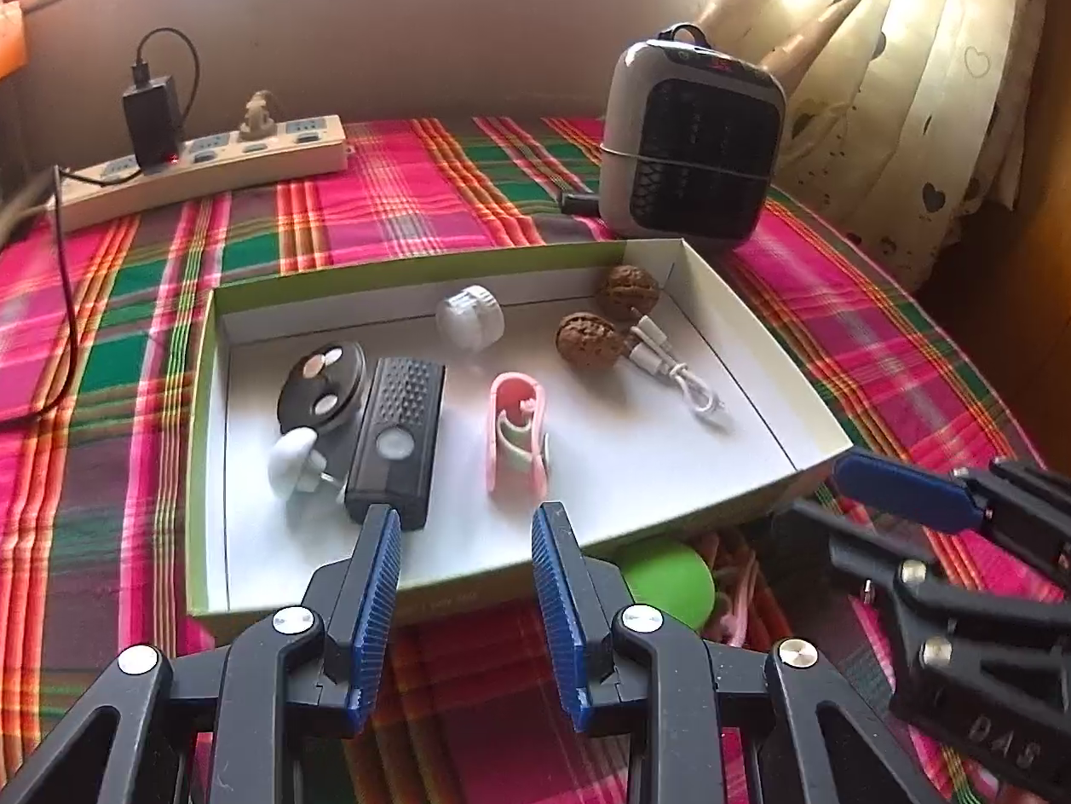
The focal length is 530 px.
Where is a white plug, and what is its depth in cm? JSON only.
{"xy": [294, 459], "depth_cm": 16.4}
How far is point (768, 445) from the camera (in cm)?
20.7
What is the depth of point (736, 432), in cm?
21.2
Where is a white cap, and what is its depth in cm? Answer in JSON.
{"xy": [470, 315], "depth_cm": 21.6}
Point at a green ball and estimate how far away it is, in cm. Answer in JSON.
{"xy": [669, 582], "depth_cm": 13.5}
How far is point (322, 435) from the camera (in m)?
0.182
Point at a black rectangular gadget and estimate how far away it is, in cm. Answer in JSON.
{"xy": [398, 433], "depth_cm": 17.5}
